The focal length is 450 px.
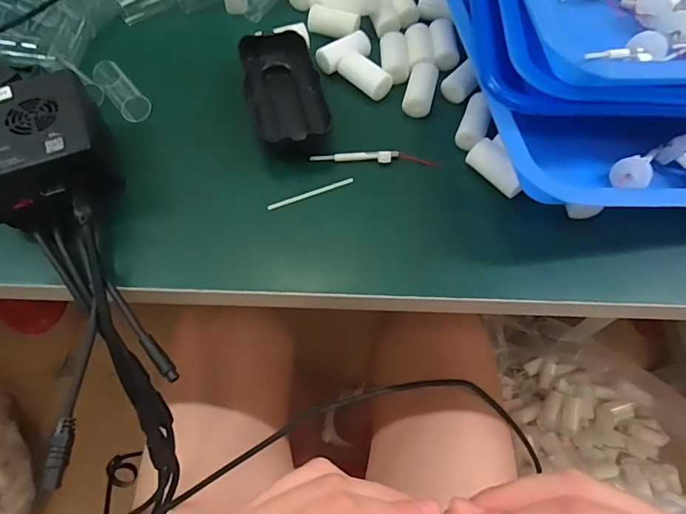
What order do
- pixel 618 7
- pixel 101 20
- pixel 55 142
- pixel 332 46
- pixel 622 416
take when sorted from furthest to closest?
pixel 622 416
pixel 101 20
pixel 332 46
pixel 618 7
pixel 55 142

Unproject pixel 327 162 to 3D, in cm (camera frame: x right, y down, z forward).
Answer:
(-1.1, -6.6, 31.3)

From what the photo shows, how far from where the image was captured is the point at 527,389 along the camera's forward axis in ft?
2.14

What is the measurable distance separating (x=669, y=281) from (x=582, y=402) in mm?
353

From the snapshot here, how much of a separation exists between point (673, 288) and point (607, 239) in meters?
0.06

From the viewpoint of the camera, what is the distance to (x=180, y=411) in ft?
1.23

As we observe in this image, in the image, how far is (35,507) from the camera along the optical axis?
0.79m

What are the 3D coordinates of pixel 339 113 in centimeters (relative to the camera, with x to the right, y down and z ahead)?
(-0.2, -10.7, 33.2)

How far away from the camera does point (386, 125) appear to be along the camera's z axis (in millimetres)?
330

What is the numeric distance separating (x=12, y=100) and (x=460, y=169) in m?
0.29

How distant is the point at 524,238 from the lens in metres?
0.29

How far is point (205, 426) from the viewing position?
0.38 meters

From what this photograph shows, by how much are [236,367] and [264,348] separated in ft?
0.11

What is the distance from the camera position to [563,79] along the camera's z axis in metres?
0.26

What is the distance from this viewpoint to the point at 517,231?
296mm

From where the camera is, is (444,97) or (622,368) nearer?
(444,97)

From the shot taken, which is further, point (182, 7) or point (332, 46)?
point (182, 7)

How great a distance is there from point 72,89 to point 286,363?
0.961 feet

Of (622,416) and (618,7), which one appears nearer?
(618,7)

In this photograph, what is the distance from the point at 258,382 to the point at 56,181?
0.24m

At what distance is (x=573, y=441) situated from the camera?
58.3 cm

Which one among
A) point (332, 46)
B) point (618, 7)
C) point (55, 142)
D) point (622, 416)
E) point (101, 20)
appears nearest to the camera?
point (55, 142)

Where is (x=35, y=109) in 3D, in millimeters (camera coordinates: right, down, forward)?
(-187, -90, 273)
